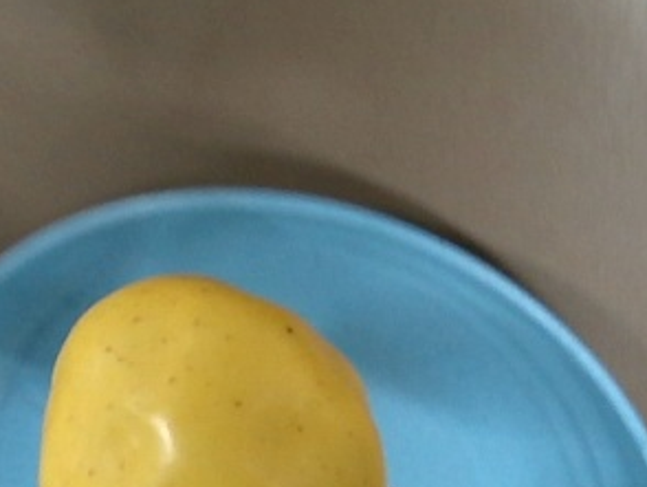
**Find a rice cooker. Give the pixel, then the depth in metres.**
Rice cooker not visible

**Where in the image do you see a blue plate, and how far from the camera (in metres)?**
[529, 421], 0.201 metres

